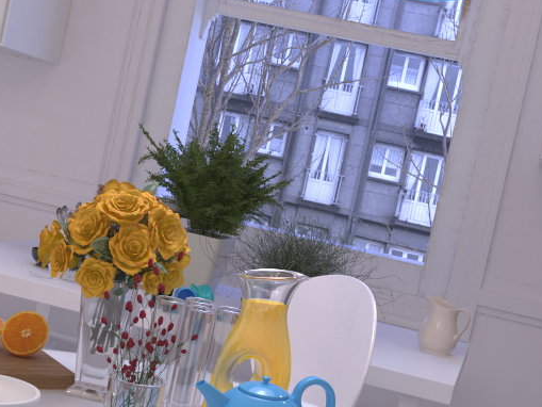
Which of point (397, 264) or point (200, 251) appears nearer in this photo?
point (200, 251)

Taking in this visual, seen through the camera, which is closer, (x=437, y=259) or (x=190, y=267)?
(x=190, y=267)

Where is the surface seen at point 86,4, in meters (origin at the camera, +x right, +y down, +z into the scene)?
(-0.67, -0.73, 3.59)

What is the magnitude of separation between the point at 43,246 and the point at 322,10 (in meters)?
2.22

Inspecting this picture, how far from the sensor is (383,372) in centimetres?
228

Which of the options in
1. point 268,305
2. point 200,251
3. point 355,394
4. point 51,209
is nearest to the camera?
point 268,305

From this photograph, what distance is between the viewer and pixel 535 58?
3171mm

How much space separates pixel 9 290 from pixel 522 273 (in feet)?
5.47

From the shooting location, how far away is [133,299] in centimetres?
150

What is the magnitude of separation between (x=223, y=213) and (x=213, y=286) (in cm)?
23

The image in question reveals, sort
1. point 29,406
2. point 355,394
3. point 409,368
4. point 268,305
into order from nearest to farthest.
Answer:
1. point 29,406
2. point 268,305
3. point 355,394
4. point 409,368

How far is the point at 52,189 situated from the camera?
3.61m

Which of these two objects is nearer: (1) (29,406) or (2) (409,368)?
(1) (29,406)

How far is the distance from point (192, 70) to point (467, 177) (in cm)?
112

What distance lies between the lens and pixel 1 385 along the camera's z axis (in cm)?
135

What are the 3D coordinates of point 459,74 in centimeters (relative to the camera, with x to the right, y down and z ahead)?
(132, -91, 653)

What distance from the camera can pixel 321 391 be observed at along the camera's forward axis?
2.04 metres

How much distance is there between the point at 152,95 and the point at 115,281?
2.15 m

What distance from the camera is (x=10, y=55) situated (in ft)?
12.0

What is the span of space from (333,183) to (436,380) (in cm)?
454

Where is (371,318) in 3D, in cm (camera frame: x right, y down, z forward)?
(20, 23, 190)

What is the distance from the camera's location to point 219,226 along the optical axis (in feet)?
9.48

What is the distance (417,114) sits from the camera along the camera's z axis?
6.60 m
